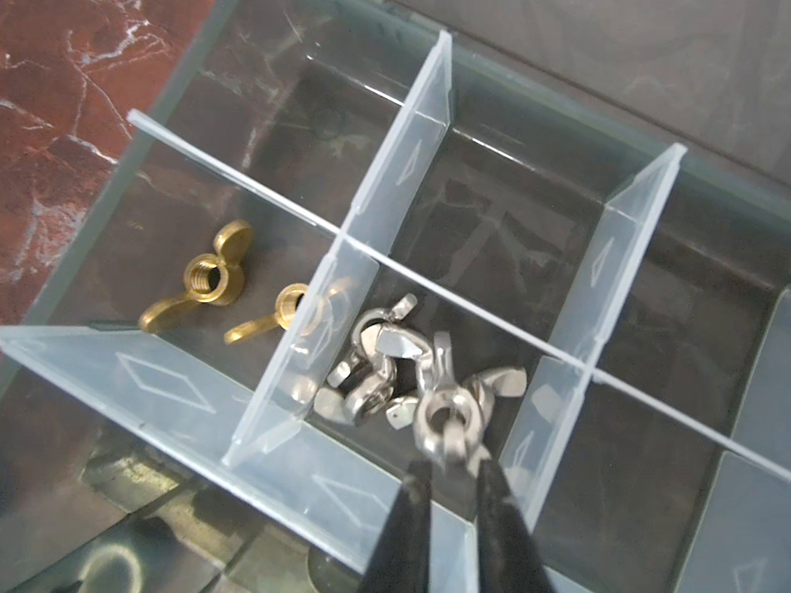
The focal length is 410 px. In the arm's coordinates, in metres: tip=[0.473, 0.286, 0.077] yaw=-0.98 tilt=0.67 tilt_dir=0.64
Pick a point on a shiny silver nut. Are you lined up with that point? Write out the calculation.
Shiny silver nut: pixel (401, 407)
Spot straight below the gripper: (449, 433)
Error right in the picture: about -0.017 m
Error up in the picture: about 0.008 m
Picture right, in the arm's axes = (cos(yaw), sin(yaw)) = (cos(-0.98), sin(-0.98)) = (0.557, -0.830)
Picture up, in the arm's axes = (-sin(yaw), cos(yaw)) = (0.830, 0.557)
Move = error right * picture right + error up * picture up = -0.017 * (0.557, -0.830) + 0.008 * (0.830, 0.557) = (-0.003, 0.019) m
Goal = tip + move = (0.473, 0.286) + (-0.003, 0.019) = (0.470, 0.305) m
Length of the move = sqrt((-0.003)^2 + 0.019^2) = 0.019 m
Lined up (within 0.02 m)? 0.019 < 0.02, so yes
